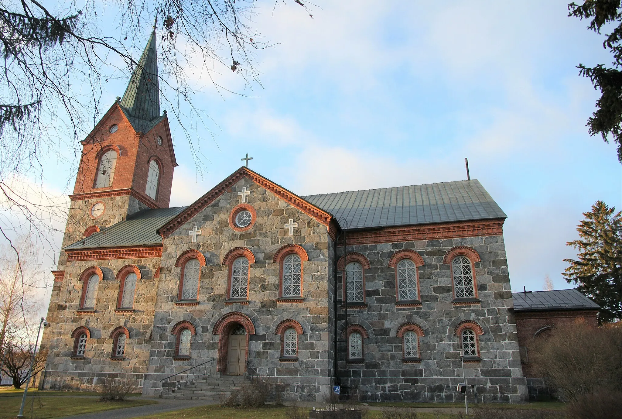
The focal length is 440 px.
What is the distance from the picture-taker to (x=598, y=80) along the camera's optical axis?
31.0 feet

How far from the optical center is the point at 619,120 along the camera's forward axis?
30.2 feet

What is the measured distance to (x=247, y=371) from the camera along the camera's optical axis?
60.7ft

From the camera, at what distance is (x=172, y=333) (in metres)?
20.0

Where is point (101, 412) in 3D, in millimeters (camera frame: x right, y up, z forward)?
(-6976, -6739, 14617)

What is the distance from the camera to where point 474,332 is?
1881 centimetres

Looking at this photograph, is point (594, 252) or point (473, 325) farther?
point (594, 252)

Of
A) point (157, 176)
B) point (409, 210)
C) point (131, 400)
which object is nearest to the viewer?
point (131, 400)

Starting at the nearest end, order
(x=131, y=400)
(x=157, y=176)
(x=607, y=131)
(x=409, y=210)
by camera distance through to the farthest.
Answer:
(x=607, y=131) → (x=131, y=400) → (x=409, y=210) → (x=157, y=176)

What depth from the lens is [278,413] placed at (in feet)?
44.6

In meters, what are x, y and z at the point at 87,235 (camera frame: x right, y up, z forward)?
(-14.47, -1.67, 28.50)

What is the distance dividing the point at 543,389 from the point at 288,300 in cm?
1250

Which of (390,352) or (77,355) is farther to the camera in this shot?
(77,355)

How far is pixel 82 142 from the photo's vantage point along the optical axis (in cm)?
537

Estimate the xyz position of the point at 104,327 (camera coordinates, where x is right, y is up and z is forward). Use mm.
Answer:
(-10809, -6188, 23016)

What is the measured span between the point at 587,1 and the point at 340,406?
38.7 ft

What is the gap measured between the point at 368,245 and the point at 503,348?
23.8 feet

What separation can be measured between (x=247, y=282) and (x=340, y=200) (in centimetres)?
865

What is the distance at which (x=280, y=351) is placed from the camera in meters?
18.5

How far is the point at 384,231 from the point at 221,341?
905cm

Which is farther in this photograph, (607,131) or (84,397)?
(84,397)

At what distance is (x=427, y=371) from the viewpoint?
61.3 feet

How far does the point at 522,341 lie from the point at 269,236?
13653 mm
